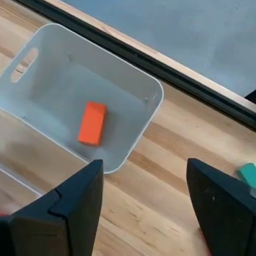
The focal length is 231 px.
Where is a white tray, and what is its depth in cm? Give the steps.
Pixel: (16, 92)
Endpoints: (16, 56), (142, 133)
Size in the image = sqrt((142 - 16)^2 + (133 - 56)^2) = 148 px
Real size ≈ 20.9 cm
Distance from the camera = focal length * real size / size in the image = 231 * 20.9 / 148 = 32.6 cm
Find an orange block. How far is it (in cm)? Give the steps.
Pixel: (92, 122)
Endpoints: (88, 144), (97, 102)
Size in the image = sqrt((97 - 88)^2 + (144 - 102)^2) = 43 px
Real size ≈ 6.3 cm
Distance from the camera = focal length * real size / size in the image = 231 * 6.3 / 43 = 33.8 cm
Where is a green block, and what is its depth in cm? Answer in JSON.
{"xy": [255, 178], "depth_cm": 33.3}
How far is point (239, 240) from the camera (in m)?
0.07
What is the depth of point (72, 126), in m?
0.36
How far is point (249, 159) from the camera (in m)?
0.35
